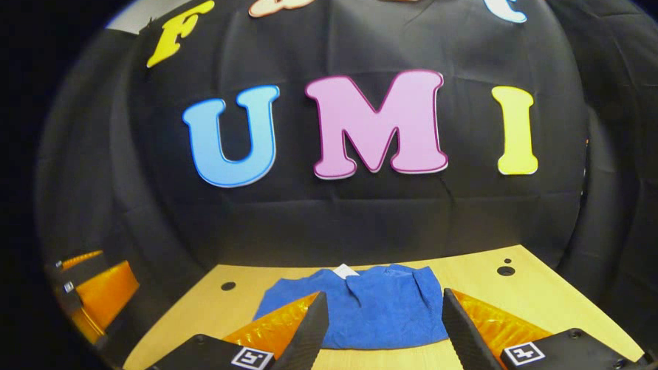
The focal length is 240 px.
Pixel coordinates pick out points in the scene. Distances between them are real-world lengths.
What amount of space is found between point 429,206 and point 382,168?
18.8 centimetres

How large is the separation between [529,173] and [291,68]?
2.658ft

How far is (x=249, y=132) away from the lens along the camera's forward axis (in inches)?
25.82

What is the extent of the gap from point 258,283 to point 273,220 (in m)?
0.25

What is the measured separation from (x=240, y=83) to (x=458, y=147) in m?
0.67

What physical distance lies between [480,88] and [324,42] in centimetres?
46.9

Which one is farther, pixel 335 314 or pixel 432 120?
pixel 432 120

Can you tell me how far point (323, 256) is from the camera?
29.12 inches

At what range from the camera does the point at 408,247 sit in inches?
26.95

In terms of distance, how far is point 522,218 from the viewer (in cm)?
58.8

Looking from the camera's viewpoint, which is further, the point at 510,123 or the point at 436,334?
the point at 510,123

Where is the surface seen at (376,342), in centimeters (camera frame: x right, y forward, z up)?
(7.5, 35.8, -34.6)

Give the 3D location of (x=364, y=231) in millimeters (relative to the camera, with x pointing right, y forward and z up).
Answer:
(104, 690, -158)

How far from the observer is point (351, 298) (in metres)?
0.56

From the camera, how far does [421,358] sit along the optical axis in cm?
29.5

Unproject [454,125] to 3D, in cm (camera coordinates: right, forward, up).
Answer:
(33.3, 56.2, 19.4)

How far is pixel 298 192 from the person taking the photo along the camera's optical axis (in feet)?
2.25

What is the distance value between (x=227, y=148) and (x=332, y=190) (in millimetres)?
360

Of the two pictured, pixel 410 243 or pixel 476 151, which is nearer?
pixel 476 151

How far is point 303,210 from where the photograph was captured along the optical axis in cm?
70.1

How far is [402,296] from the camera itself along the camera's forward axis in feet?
1.71
